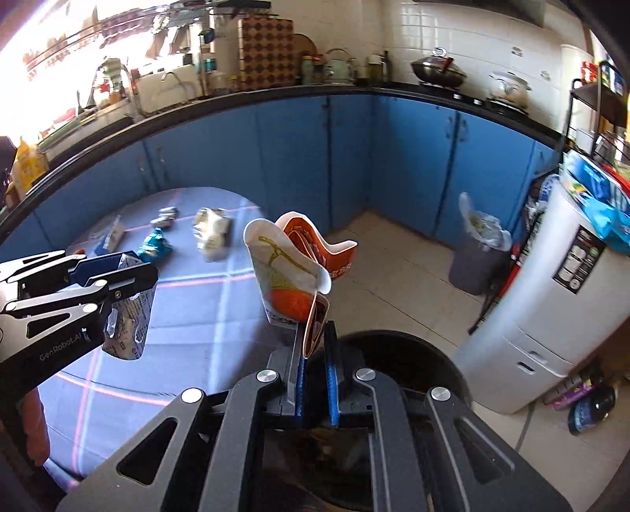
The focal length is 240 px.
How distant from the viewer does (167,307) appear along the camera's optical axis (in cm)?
23.9

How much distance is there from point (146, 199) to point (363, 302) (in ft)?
2.812

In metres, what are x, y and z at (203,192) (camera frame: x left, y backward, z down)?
(0.231, -0.449, -0.156)

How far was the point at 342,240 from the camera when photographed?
50.54 inches

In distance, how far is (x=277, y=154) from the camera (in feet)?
2.668

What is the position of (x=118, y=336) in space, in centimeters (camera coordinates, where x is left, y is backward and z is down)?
(13.4, -11.9, 4.8)

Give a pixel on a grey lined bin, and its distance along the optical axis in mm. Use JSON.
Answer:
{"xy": [478, 252], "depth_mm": 826}

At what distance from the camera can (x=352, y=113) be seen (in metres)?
0.964

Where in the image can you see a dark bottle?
(591, 405)

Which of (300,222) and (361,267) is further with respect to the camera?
(361,267)

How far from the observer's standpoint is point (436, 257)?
115.9 centimetres

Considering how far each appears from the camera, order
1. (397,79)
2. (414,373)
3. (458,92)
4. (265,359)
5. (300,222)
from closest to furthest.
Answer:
1. (300,222)
2. (265,359)
3. (414,373)
4. (458,92)
5. (397,79)

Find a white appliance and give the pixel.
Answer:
[563,307]

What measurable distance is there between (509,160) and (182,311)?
3.955ft

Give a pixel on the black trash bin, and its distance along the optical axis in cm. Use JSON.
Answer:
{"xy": [414, 355], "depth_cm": 28.0}

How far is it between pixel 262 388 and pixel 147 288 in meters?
0.113

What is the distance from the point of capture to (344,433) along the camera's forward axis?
36.0 centimetres

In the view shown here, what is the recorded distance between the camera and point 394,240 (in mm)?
1269

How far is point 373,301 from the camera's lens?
98.4cm

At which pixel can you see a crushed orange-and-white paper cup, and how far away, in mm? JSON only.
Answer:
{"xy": [291, 272], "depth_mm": 109}

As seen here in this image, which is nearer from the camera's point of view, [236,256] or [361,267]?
[236,256]

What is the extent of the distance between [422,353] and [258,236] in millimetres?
263
